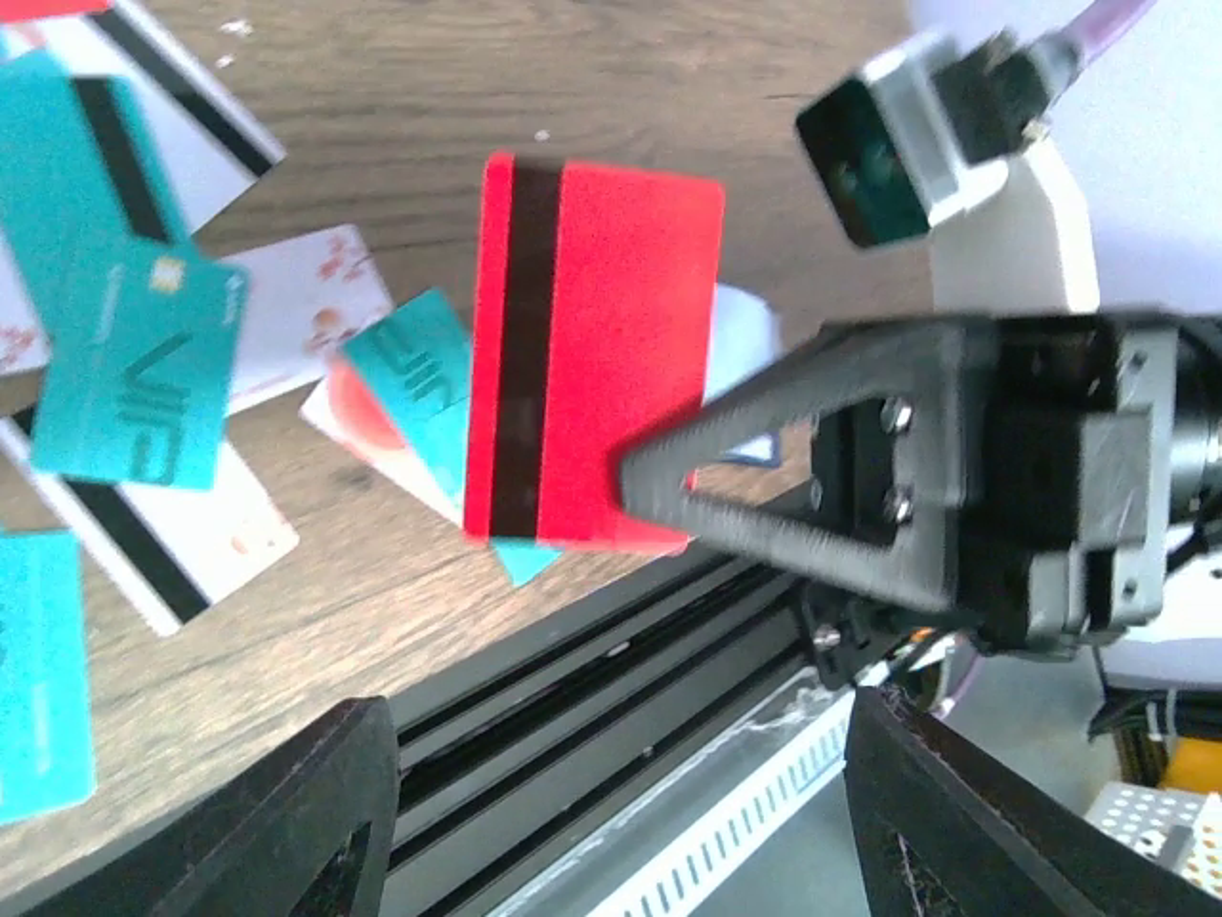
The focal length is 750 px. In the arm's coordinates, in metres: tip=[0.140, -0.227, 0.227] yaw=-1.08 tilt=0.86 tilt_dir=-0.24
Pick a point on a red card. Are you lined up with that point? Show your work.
Red card: at (596, 281)
Going straight down, the gripper lands at: (243, 643)
Error right in the picture ≈ 0.031 m
Error up in the picture ≈ 0.086 m
Picture right, in the arm's axes = (cos(yaw), sin(yaw)) = (cos(-1.08), sin(-1.08)) = (0.471, -0.882)
Picture up, in the arm's axes = (-sin(yaw), cos(yaw)) = (0.882, 0.471)
Move = error right × picture right + error up × picture up = 0.031 × (0.471, -0.882) + 0.086 × (0.882, 0.471) = (0.090, 0.013) m
New position = tip + move = (0.140, -0.227) + (0.090, 0.013) = (0.230, -0.214) m
Length of the move = √(0.090² + 0.013²) = 0.091 m
Lined up (within 0.02 m)? 0.091 ≥ 0.02, so no
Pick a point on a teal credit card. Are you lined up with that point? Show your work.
Teal credit card: at (134, 402)
Going straight down, the gripper lands at: (243, 643)
Error right in the picture ≈ -0.041 m
Error up in the picture ≈ 0.082 m
Picture right, in the arm's axes = (cos(yaw), sin(yaw)) = (cos(-1.08), sin(-1.08)) = (0.471, -0.882)
Picture up, in the arm's axes = (-sin(yaw), cos(yaw)) = (0.882, 0.471)
Move = error right × picture right + error up × picture up = -0.041 × (0.471, -0.882) + 0.082 × (0.882, 0.471) = (0.053, 0.075) m
New position = tip + move = (0.140, -0.227) + (0.053, 0.075) = (0.193, -0.152) m
Length of the move = √(0.053² + 0.075²) = 0.092 m
Lined up (within 0.02 m)? 0.092 ≥ 0.02, so no
